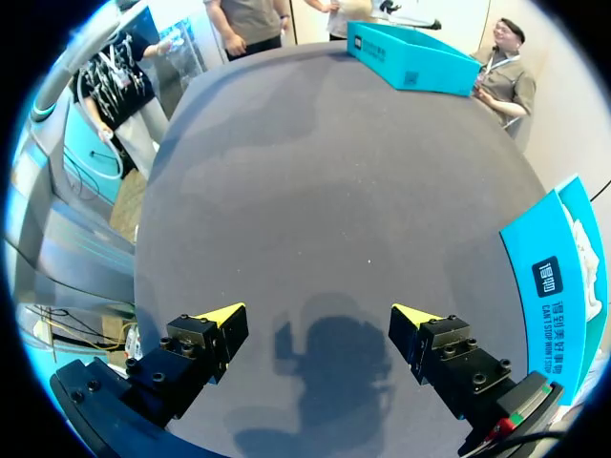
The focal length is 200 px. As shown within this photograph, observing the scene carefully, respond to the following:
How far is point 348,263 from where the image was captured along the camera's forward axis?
9.50 inches

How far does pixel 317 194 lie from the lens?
280mm

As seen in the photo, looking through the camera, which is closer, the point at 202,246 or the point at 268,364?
the point at 268,364

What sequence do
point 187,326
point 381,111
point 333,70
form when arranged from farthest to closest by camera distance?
point 333,70, point 381,111, point 187,326

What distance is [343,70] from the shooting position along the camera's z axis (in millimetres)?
439

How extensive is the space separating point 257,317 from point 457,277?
268 mm

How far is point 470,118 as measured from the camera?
348 mm

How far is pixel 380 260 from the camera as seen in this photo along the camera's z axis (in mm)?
240

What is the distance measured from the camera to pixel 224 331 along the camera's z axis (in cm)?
7.8

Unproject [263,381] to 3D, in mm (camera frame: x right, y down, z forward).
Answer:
(-69, 180, 192)

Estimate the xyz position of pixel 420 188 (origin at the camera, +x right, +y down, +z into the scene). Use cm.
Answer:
(15.6, -7.1, 27.5)

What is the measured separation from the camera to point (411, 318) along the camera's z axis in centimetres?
9.2

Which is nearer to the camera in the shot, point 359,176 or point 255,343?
point 255,343

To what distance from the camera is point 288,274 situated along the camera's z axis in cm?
24.1

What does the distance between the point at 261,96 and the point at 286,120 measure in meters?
0.151

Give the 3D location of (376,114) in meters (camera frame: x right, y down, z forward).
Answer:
(0.117, -0.247, 0.345)

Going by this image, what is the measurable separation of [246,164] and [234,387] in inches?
13.47

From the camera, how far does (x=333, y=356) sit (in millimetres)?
201

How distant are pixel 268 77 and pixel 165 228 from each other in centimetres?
49.9

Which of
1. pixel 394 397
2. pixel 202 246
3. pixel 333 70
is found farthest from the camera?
pixel 333 70

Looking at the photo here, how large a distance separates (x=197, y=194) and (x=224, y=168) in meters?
0.067

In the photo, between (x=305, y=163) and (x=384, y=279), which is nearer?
(x=384, y=279)

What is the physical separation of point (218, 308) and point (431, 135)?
0.471 meters
